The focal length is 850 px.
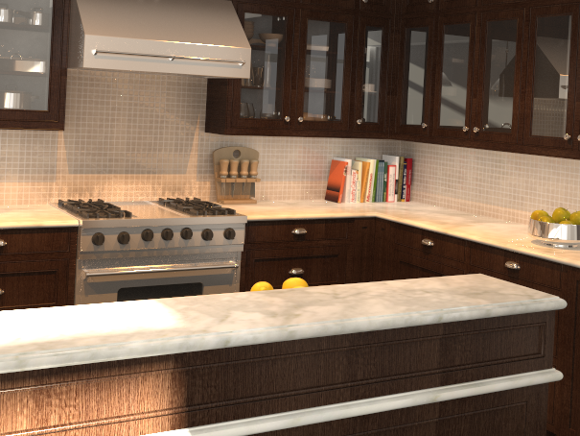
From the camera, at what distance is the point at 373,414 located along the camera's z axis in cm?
195

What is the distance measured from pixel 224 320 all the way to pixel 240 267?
296 centimetres

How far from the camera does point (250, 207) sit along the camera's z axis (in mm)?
5099

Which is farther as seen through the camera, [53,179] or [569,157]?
[53,179]

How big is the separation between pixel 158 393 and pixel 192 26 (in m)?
3.19

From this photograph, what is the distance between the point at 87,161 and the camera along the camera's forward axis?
490cm

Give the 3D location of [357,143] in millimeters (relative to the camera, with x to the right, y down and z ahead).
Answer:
(460, -508, 5779)

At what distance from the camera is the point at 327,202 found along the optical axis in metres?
5.58

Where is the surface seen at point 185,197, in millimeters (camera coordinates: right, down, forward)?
(-639, -130, 5230)

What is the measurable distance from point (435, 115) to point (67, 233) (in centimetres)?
228

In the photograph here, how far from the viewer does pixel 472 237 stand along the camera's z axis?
14.5ft

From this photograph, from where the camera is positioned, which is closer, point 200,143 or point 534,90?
point 534,90

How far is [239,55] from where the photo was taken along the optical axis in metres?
4.61

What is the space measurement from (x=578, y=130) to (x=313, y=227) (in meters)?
1.62

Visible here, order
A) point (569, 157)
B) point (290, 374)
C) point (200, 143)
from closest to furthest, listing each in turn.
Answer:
1. point (290, 374)
2. point (569, 157)
3. point (200, 143)

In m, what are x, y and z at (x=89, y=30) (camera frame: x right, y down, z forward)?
(-1.01, -0.94, 4.22)

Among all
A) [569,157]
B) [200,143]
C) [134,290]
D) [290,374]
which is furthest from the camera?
[200,143]

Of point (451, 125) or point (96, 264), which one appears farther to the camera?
point (451, 125)

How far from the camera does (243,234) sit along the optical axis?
4.72 metres

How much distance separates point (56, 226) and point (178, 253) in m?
0.66

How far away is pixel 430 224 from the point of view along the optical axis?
4.77m

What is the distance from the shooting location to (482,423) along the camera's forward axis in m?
2.13

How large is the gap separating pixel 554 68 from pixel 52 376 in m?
3.41
